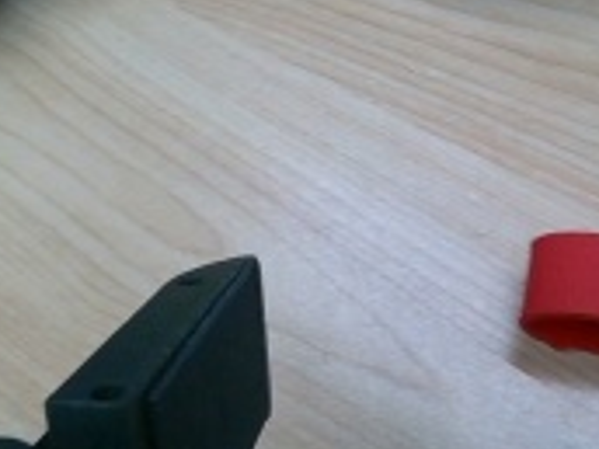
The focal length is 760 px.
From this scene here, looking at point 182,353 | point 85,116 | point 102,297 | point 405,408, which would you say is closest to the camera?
point 182,353

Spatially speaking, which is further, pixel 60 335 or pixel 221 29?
pixel 221 29

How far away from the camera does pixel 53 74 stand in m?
0.181

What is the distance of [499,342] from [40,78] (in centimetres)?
11.5

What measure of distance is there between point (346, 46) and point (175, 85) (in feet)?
0.126

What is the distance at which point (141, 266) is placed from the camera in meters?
0.149

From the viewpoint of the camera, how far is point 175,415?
74mm

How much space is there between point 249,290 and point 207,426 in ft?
0.064

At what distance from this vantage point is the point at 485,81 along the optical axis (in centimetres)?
16.7

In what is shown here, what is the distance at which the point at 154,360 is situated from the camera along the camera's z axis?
0.075 metres

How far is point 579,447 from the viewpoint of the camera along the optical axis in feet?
0.385

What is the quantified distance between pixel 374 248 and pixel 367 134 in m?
0.029

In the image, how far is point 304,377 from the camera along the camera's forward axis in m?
0.131

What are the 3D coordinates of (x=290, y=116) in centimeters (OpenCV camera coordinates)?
(-0.1, -2.3, 16.7)

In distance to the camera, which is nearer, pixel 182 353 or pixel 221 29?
pixel 182 353

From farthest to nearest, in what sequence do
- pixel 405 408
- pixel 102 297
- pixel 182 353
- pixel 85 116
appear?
pixel 85 116 > pixel 102 297 > pixel 405 408 > pixel 182 353

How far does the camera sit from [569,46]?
0.563 feet

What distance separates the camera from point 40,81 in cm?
18.0

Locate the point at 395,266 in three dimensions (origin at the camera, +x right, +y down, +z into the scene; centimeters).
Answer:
(1.8, 0.8, 14.2)

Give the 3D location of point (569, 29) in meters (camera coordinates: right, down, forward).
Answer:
(0.064, -0.047, 0.175)

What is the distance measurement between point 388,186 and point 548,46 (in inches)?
2.19

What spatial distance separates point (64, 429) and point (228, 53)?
0.124m

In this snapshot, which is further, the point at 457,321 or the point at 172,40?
the point at 172,40
